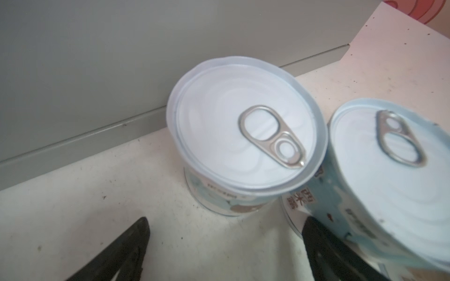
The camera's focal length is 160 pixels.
(1) For the upright can at (243, 131), give the up-or-down offset from the gripper's boresight in the wrist image.
Solution: 5.7 cm up
(2) how far is the upright can at (243, 131) off the gripper centerline, left or right?
Solution: 0.9 cm right
(3) Depth estimate for the upright can at (243, 131), please.
Solution: around 7.4 cm
